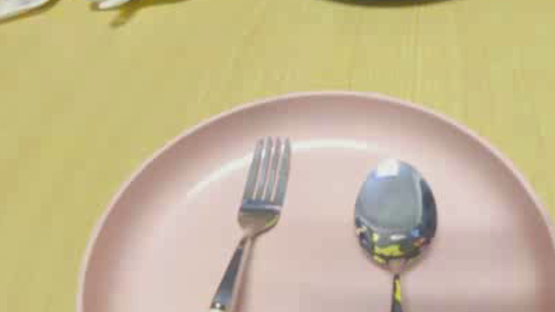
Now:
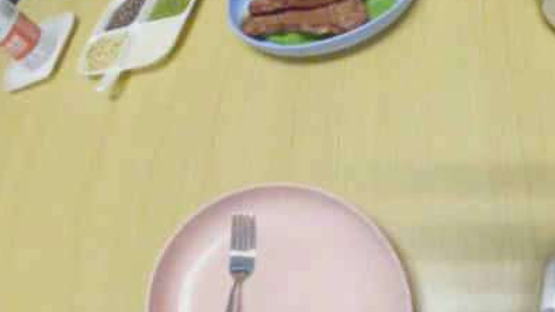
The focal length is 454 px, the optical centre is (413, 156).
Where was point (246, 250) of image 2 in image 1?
[266, 190]
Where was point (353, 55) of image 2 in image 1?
[425, 4]
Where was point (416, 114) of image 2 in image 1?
[507, 62]
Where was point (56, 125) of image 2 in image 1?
[36, 50]
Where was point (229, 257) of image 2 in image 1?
[236, 198]
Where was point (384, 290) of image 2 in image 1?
[490, 252]
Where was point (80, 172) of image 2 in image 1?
[48, 94]
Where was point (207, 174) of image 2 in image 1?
[220, 100]
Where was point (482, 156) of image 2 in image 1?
out of view
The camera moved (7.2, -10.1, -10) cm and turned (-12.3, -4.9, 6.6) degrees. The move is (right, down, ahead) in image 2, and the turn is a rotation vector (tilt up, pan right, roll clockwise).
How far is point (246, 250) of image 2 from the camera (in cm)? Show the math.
Match in image 1: (266, 190)
Lens distortion: too large to triangulate
Estimated depth ~ 31.5 cm
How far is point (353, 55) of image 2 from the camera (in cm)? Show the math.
Match in image 1: (425, 4)
Lens distortion: too large to triangulate
Estimated depth ~ 40.0 cm
